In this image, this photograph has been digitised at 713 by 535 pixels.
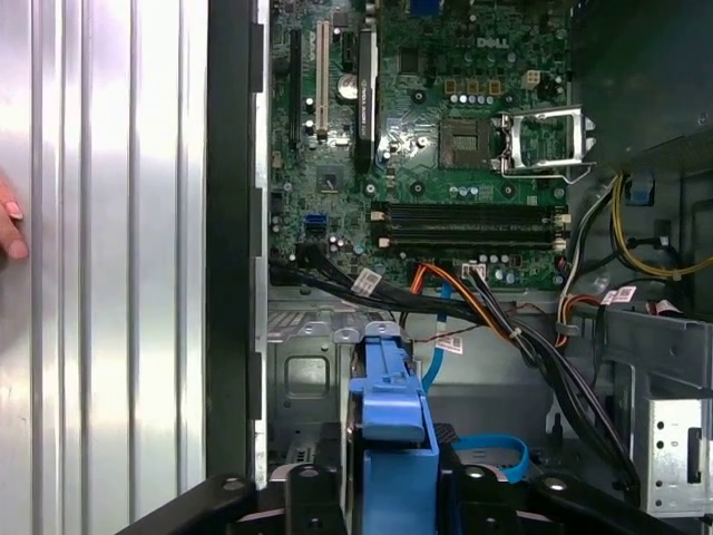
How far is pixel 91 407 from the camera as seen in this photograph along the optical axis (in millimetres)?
373

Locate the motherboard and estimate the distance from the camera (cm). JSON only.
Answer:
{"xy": [446, 112], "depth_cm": 36.5}

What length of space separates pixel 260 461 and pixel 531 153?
1.030ft

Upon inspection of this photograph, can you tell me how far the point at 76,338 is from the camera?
1.218 ft

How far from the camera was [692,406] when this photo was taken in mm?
224

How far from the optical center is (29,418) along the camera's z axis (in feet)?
1.215

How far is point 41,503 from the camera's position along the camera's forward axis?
14.66 inches

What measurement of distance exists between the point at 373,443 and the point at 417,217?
0.824ft

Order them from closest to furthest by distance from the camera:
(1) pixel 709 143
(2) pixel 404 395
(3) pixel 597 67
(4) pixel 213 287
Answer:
(2) pixel 404 395, (4) pixel 213 287, (1) pixel 709 143, (3) pixel 597 67

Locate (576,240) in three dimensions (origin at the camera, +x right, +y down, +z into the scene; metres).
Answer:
(0.189, -0.029, 0.374)

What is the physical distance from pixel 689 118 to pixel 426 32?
0.206 metres

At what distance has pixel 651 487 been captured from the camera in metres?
0.224

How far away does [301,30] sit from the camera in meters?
0.358

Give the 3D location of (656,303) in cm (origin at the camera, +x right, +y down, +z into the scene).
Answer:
(22.1, 2.2, 31.9)

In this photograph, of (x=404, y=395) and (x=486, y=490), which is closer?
(x=486, y=490)

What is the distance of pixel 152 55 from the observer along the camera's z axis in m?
0.372

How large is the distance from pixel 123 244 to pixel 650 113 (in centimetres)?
40.5

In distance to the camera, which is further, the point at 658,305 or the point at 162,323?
the point at 162,323
